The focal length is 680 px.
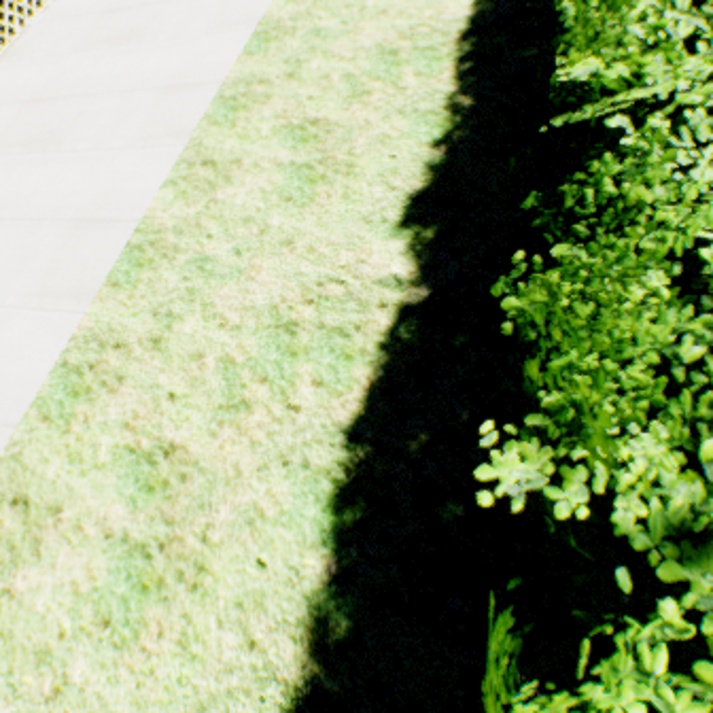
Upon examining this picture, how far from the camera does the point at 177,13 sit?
32.1 feet

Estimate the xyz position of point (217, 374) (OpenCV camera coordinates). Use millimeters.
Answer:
(-1171, 127, 5559)

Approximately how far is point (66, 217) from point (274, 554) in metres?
4.84

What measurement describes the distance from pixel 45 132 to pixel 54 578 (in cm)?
634

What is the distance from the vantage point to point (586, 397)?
8.20ft

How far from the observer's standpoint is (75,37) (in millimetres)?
10261

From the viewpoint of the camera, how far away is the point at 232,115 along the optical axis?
774 cm

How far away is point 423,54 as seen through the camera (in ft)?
24.6

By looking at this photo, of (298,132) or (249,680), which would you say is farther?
(298,132)

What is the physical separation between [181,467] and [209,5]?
7772mm

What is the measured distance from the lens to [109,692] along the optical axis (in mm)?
4346

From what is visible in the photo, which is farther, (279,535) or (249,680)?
(279,535)

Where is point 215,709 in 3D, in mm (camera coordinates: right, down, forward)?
(-853, 2016, 4175)

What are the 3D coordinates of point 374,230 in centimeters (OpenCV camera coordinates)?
(13, -116, 609)

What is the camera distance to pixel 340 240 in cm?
611

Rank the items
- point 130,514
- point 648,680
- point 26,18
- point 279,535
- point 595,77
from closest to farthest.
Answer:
point 648,680 → point 595,77 → point 279,535 → point 130,514 → point 26,18

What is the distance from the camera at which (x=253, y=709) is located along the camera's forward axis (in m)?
4.13

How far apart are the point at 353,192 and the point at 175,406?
8.68ft

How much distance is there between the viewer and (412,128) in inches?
267

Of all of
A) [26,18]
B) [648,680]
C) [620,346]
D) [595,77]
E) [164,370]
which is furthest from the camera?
[26,18]

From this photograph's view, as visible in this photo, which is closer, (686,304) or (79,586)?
(686,304)

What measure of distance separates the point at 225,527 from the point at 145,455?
969mm

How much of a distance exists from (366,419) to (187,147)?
172 inches
